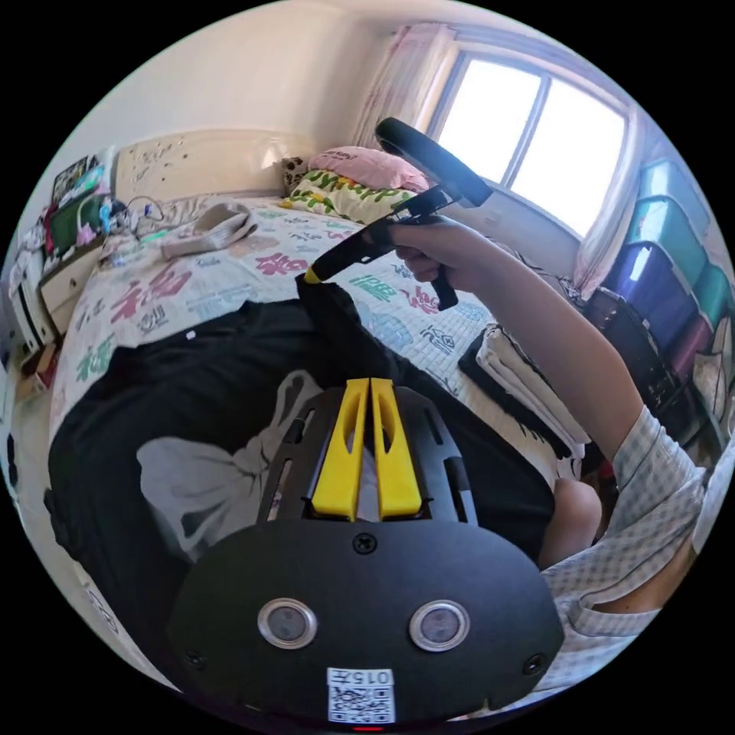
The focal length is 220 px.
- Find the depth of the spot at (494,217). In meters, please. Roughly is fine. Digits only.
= 1.18
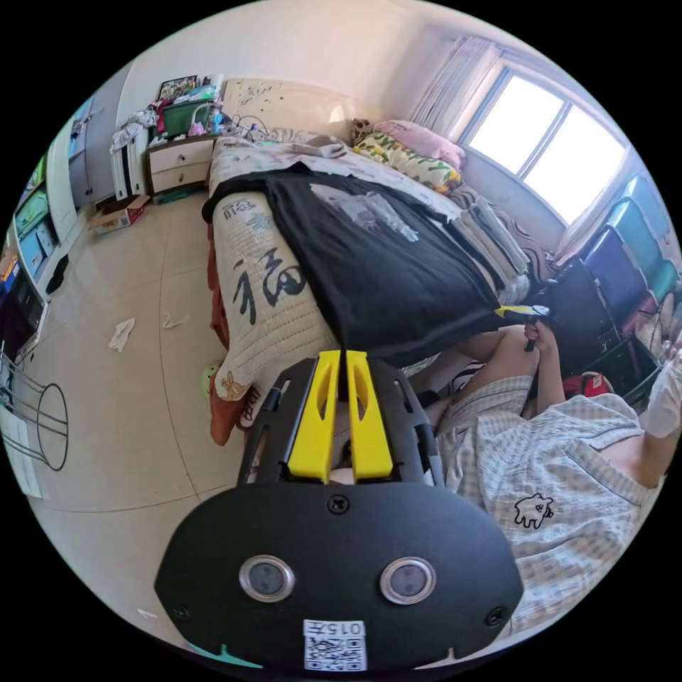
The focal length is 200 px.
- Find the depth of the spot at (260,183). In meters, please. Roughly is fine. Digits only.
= 0.35
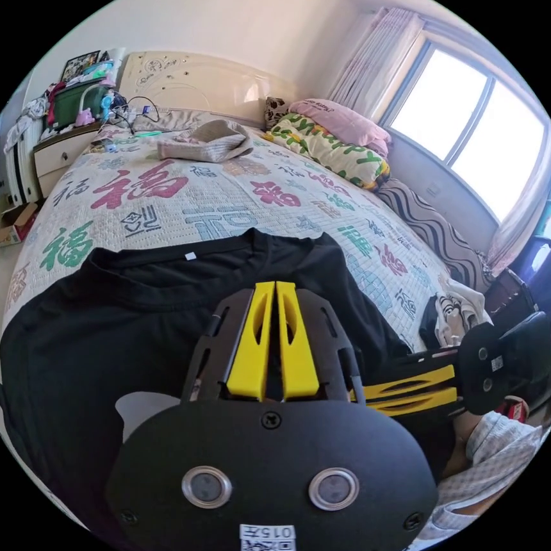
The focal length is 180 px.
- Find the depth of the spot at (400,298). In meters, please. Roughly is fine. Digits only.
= 0.37
